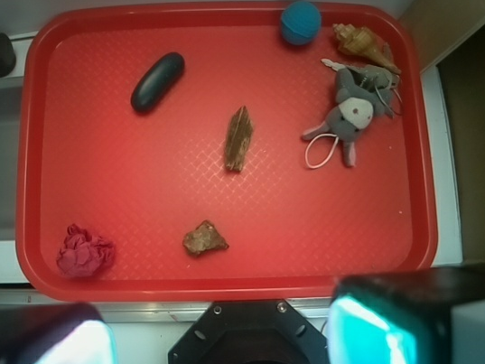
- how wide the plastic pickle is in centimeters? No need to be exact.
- 3 cm
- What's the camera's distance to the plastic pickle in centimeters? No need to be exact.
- 29 cm
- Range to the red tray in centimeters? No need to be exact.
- 30 cm
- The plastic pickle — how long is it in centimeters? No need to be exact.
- 7 cm
